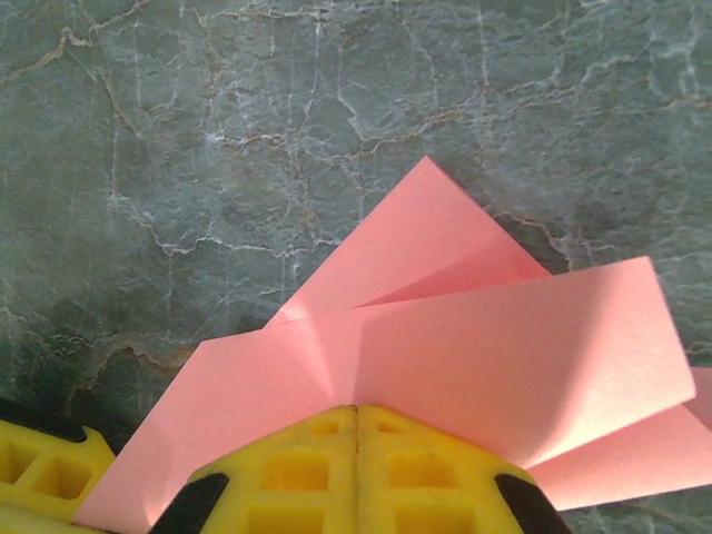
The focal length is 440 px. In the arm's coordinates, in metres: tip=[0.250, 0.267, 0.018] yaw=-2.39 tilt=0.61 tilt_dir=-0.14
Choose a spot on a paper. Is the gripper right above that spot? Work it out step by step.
Paper: at (441, 361)
Where the gripper would land: (368, 422)
Error right in the picture ≈ 0.018 m
Error up in the picture ≈ 0.018 m
Picture right, in the arm's axes = (cos(yaw), sin(yaw)) = (cos(-2.39), sin(-2.39)) = (-0.731, -0.683)
Picture up, in the arm's axes = (-sin(yaw), cos(yaw)) = (0.683, -0.731)
Move = error right × picture right + error up × picture up = 0.018 × (-0.731, -0.683) + 0.018 × (0.683, -0.731) = (-0.001, -0.025) m
New position = tip + move = (0.250, 0.267) + (-0.001, -0.025) = (0.249, 0.242) m
Length of the move = √((-0.001)² + (-0.025)²) = 0.025 m
Lined up (within 0.02 m)? 0.025 ≥ 0.02, so no
